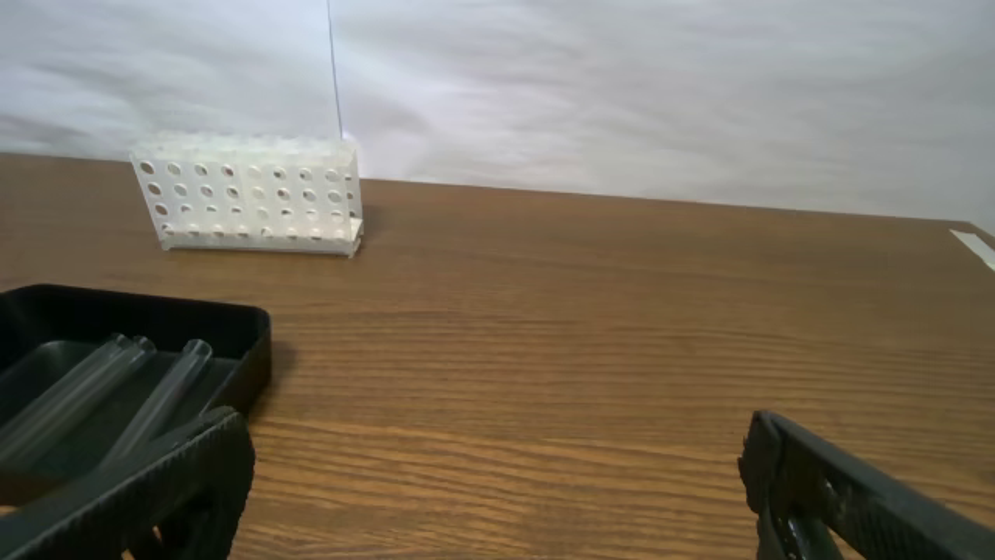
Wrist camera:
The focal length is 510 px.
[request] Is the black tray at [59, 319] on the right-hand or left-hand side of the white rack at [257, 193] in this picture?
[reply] left
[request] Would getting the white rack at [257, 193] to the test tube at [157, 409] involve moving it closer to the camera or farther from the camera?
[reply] closer
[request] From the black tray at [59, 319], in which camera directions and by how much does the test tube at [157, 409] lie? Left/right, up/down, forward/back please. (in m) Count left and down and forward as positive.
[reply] [-0.094, 0.052, -0.040]
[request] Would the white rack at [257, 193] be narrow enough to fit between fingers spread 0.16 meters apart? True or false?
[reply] true
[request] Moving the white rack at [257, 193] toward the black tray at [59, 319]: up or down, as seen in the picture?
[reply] down
